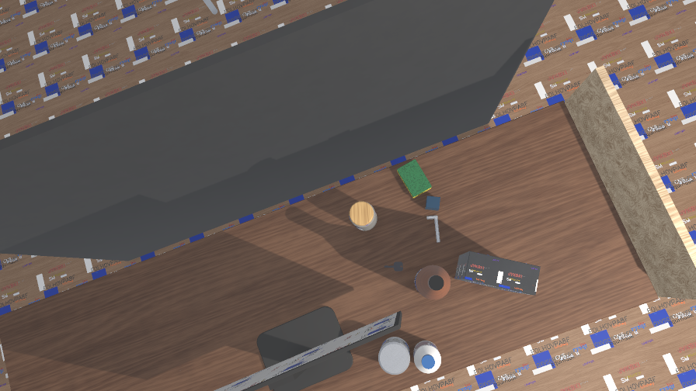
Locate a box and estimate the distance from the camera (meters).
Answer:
[498,273], 1.042 meters

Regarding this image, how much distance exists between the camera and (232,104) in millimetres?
1105

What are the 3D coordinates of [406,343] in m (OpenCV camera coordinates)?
(0.148, 0.373, 1.238)

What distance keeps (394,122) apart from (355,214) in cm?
54.6

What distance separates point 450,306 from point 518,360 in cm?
89.0

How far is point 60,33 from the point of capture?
2.440 metres

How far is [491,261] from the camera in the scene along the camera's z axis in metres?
1.048

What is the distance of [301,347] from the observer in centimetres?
126.9

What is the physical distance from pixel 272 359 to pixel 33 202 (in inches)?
28.38

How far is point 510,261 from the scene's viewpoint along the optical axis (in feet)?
3.422

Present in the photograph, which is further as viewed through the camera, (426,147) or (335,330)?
(426,147)

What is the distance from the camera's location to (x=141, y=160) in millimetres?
1220

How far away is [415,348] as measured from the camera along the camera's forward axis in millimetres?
1195

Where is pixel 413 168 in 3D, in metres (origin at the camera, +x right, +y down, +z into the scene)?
(0.173, -0.071, 1.295)

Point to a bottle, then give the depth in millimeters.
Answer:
(433, 282), 974 millimeters

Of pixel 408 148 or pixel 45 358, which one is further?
pixel 408 148

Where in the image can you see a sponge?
(414, 178)

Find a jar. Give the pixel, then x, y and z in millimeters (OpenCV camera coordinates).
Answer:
[363, 216], at (37, 50, 1196)

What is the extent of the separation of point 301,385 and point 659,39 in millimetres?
2026

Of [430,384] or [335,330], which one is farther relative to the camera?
[430,384]

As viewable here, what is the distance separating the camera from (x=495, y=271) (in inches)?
41.07
